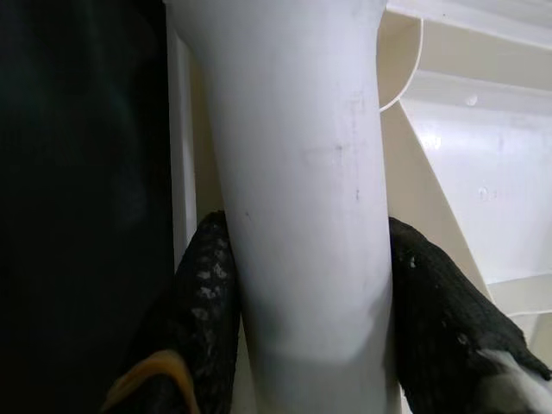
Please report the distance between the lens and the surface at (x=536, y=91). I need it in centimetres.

Estimated at 21.4 centimetres.

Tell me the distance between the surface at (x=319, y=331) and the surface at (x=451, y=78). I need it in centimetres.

approx 18.3 centimetres

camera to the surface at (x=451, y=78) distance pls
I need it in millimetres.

The surface at (x=451, y=78) sits about 196 millimetres away.

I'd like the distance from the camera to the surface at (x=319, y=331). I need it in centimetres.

Maybe 7.0 centimetres.

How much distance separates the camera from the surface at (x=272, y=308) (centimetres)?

About 7.2 centimetres from the camera.

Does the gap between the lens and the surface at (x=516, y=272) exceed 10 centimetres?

yes

